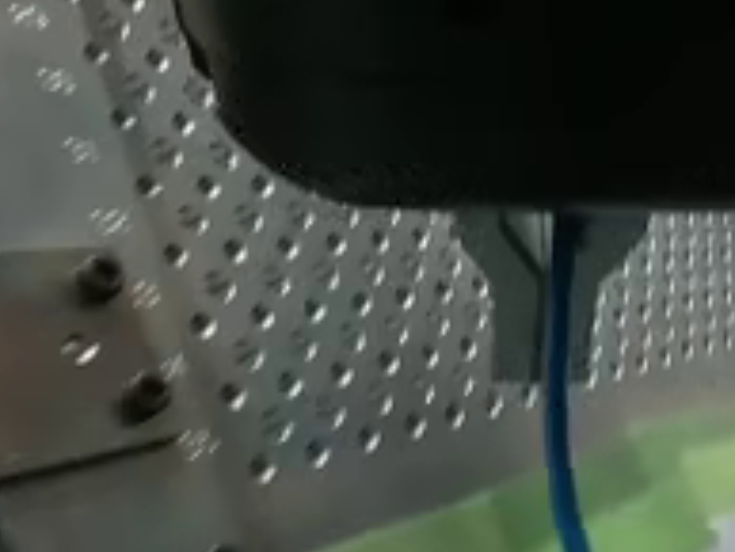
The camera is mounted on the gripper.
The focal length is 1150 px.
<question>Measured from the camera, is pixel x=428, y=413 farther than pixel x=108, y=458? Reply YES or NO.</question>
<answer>YES</answer>
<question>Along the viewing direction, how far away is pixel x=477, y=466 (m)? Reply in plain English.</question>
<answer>That's 0.343 m.</answer>
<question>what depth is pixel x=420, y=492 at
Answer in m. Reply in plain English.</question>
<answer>Approximately 0.322 m.</answer>
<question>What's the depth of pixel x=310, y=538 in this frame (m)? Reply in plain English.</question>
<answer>Around 0.288 m.</answer>
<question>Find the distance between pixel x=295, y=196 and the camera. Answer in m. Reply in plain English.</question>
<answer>0.343 m or so.</answer>
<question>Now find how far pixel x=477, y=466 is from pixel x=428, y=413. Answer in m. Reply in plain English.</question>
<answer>Roughly 0.023 m.</answer>
